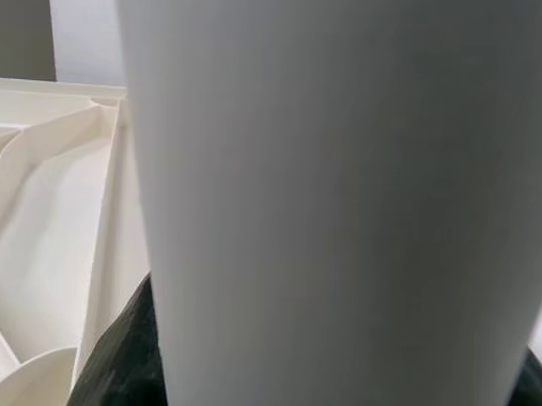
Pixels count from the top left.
Using depth, how far is point (526, 231) from point (130, 327)?

~2.2 inches

camera distance: point (60, 245) less than point (130, 327)?

no

Along the viewing direction, how far away is point (445, 275)?

~2.0 inches

